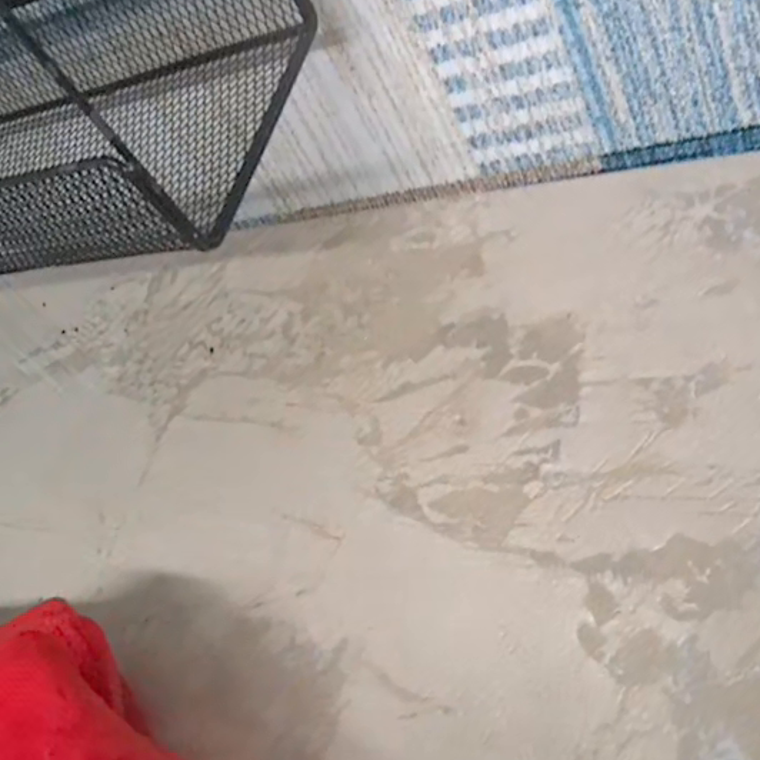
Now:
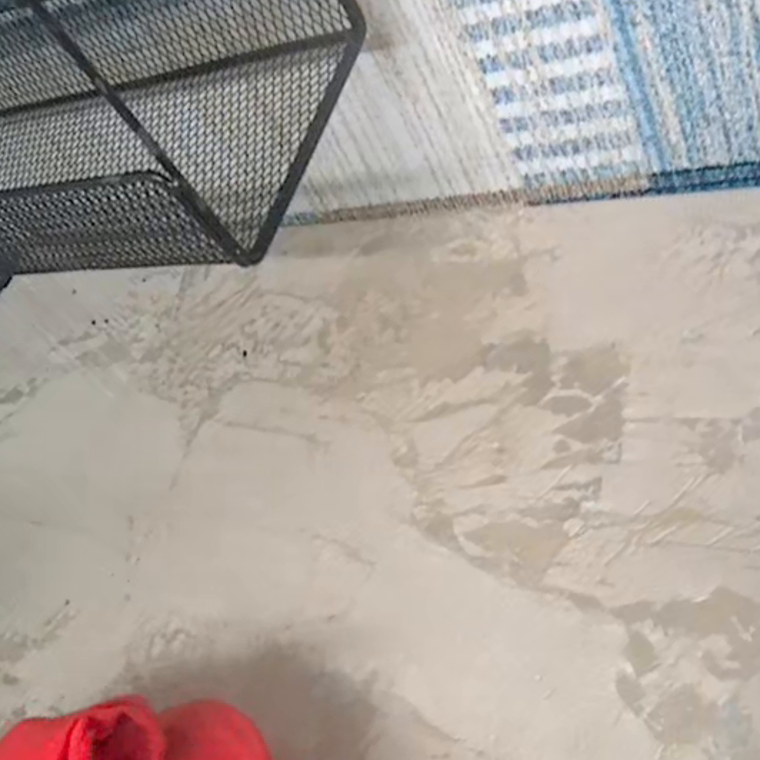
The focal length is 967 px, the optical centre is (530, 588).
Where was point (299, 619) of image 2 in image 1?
[269, 596]
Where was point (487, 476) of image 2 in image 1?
[449, 447]
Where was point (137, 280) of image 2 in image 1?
[106, 289]
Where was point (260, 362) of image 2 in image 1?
[227, 356]
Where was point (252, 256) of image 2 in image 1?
[210, 240]
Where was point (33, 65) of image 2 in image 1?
out of view
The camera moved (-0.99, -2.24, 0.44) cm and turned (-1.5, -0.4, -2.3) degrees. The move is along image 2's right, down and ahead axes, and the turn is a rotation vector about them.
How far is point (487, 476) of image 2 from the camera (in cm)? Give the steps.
In image 1: (449, 447)
Lens distortion: small, but non-square pixels can throw off triangulation
Depth by eye ≈ 37.5 cm
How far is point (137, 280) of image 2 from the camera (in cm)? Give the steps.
In image 1: (106, 289)
Lens distortion: small, but non-square pixels can throw off triangulation
Depth by eye ≈ 56.8 cm
